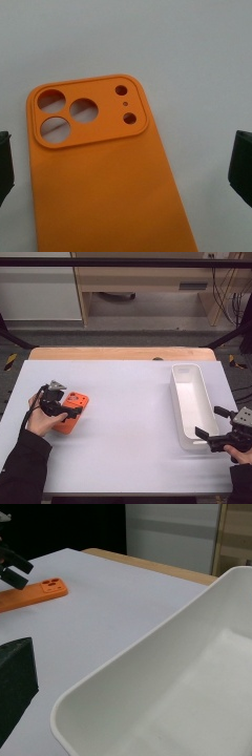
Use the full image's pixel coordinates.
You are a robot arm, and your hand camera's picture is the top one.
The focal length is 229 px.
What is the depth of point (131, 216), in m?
0.115
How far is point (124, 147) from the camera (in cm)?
13.0
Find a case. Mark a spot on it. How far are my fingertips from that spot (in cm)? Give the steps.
Where the fingertips would meet: at (116, 141), depth ~ 11.4 cm
Case: at (105, 184), depth ~ 12.1 cm
Ahead = object depth - fingertip depth = 12.1 - 11.4 = 0.7 cm
Right of the fingertips ~ -0.5 cm
Down from the fingertips ~ 2.3 cm
Distance = sqrt(ahead**2 + right**2 + down**2) = sqrt(0.7**2 + (-0.5)**2 + 2.3**2) = 2.5 cm
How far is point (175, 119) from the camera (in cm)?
15.2
